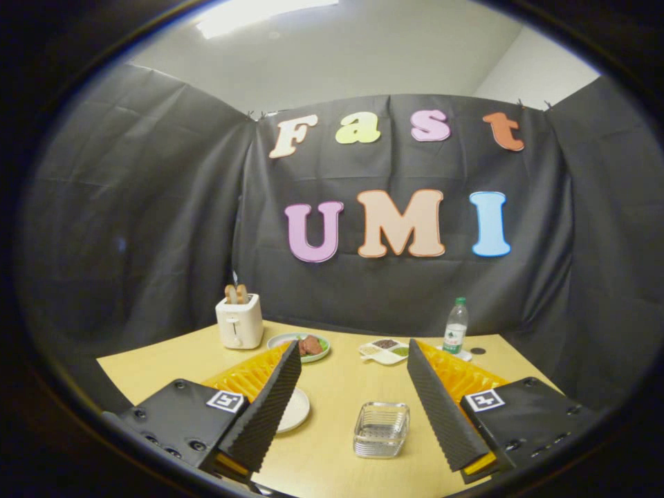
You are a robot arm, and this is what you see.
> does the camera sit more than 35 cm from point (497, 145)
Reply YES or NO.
YES
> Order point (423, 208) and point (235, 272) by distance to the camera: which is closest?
point (423, 208)
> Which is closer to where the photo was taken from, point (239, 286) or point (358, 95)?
point (239, 286)
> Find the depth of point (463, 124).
approximately 78.3 cm
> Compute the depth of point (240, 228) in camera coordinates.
approximately 116.0 cm
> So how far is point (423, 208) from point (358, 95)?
approximately 98.1 cm
